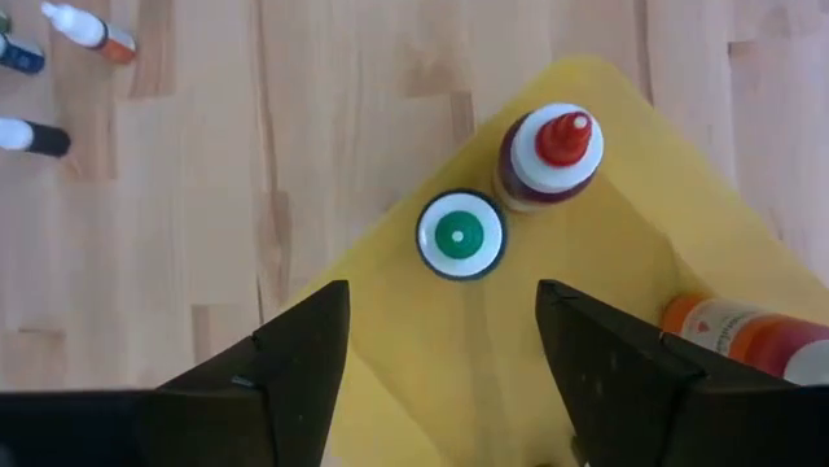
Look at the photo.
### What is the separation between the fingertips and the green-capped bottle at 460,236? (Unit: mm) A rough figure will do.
30 millimeters.

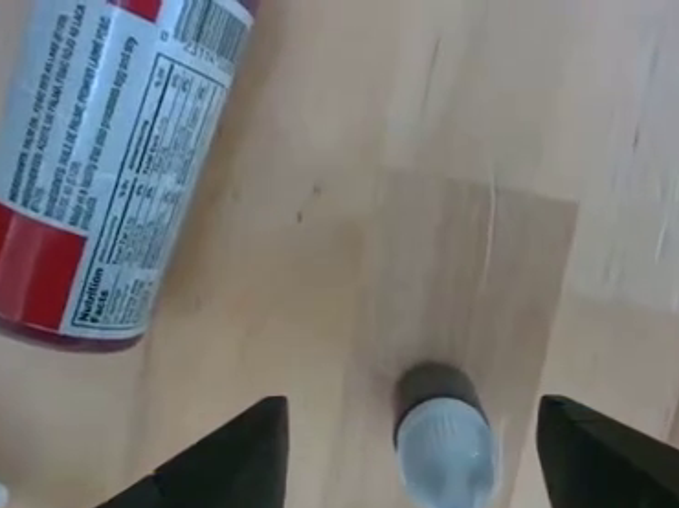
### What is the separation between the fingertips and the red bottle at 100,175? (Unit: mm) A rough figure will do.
71 millimeters.

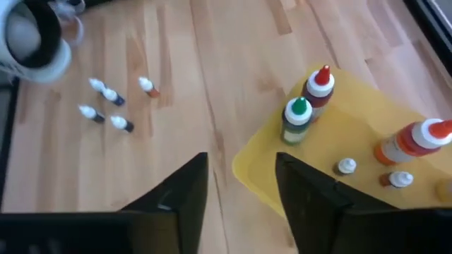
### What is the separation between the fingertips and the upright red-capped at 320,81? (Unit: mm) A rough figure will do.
180 millimeters.

